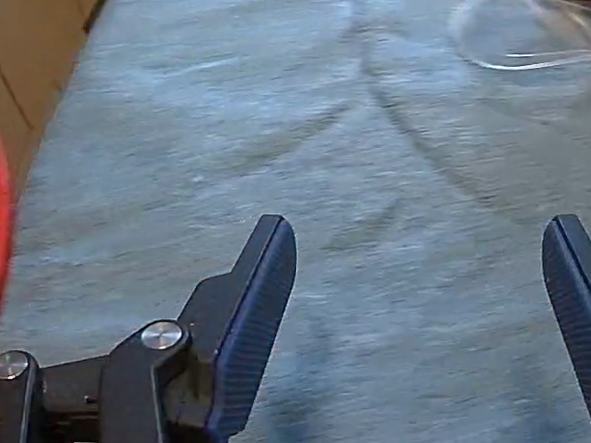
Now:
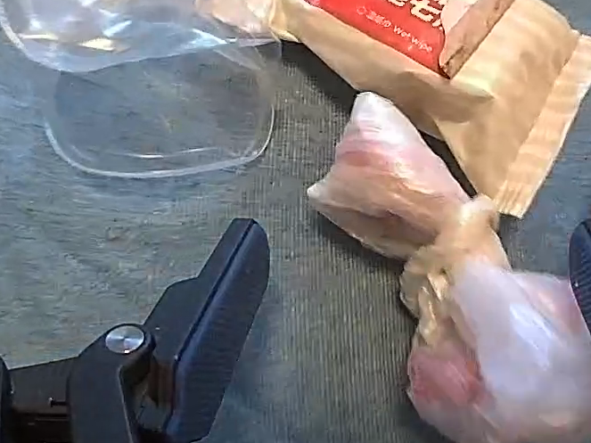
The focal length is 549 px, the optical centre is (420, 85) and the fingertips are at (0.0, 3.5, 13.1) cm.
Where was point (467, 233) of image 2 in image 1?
out of view
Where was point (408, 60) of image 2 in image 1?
out of view
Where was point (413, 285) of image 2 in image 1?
out of view
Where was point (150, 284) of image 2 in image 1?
[578, 125]
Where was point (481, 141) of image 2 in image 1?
out of view
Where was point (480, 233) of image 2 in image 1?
out of view
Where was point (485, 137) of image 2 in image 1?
out of view
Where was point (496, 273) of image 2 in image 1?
out of view
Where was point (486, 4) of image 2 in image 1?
out of view
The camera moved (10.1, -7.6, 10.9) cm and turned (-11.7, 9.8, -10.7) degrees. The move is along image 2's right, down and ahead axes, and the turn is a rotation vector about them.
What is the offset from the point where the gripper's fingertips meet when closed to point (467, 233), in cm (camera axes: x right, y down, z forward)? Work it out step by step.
Same point in image 1: out of view, so can't triangulate
Depth ~ 13.1 cm
Right of the camera = (x - centre x) * depth / focal length = (467 - 420) * 13.1 / 549 = 1.1 cm
Down from the camera = (y - centre y) * depth / focal length = (233 - 85) * 13.1 / 549 = 3.5 cm
Offset = (right, down, depth) - fingertips = (1.1, 3.5, 13.1) - (0.0, 3.5, 13.1) = (1.1, 0.0, 0.0) cm
Between the fingers? yes
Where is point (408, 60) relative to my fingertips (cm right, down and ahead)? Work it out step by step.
Same point in image 1: out of view, so can't triangulate
Depth ~ 15.6 cm
Right of the camera = (x - centre x) * depth / focal length = (408 - 420) * 15.6 / 549 = -0.3 cm
Down from the camera = (y - centre y) * depth / focal length = (60 - 85) * 15.6 / 549 = -0.7 cm
Offset = (right, down, depth) - fingertips = (-0.3, -0.7, 15.6) - (0.0, 3.5, 13.1) = (-0.3, -4.2, 2.5) cm
Between the fingers? no
